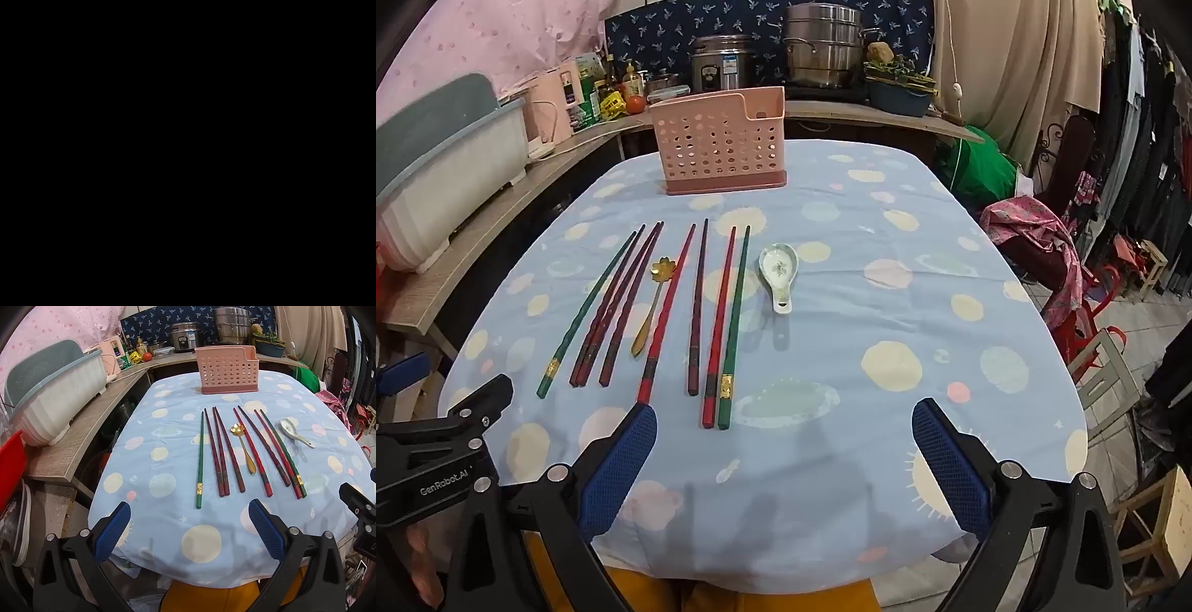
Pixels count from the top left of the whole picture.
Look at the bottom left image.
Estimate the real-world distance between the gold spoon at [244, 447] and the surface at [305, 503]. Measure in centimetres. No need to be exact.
They're about 15 cm apart.
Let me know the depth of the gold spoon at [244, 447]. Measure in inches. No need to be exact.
Looks like 10 in.
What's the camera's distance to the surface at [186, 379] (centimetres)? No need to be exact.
The depth is 54 cm.
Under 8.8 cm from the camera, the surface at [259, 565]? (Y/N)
N
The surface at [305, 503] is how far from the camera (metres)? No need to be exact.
The camera is 0.16 m from the surface at [305, 503].
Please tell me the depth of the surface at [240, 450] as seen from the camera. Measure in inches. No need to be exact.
Roughly 10 in.
